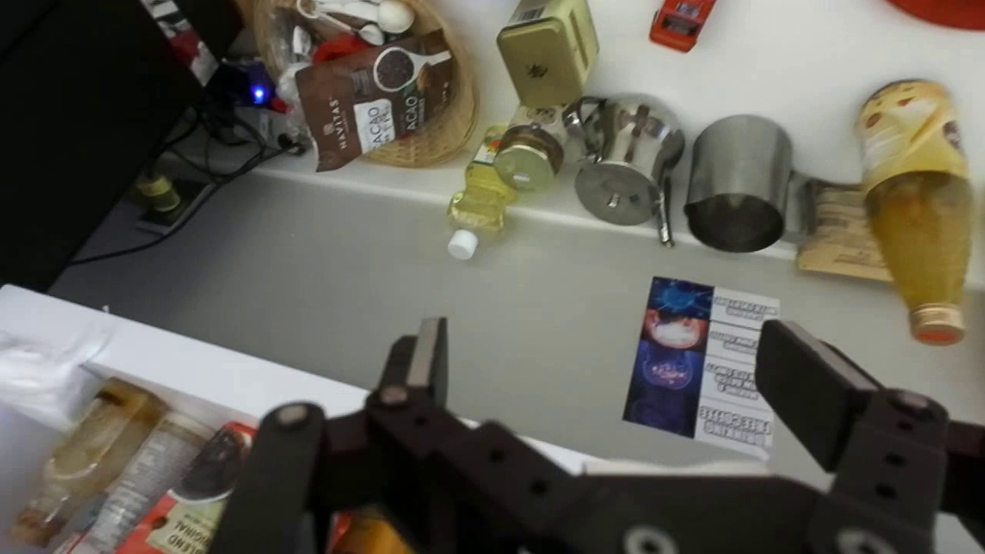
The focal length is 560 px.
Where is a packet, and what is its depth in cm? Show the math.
Position in the image: (371, 93)
Opposite edges: (367, 49), (392, 140)
Apparent size = √((392 - 367)² + (140 - 49)²) = 94 px
True size ≈ 10.7 cm
Depth = focal length · true size / apparent size = 560 · 10.7 / 94 = 63.7 cm
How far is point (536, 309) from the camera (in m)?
0.675
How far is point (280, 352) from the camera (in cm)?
69.3
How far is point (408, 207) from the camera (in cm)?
82.3
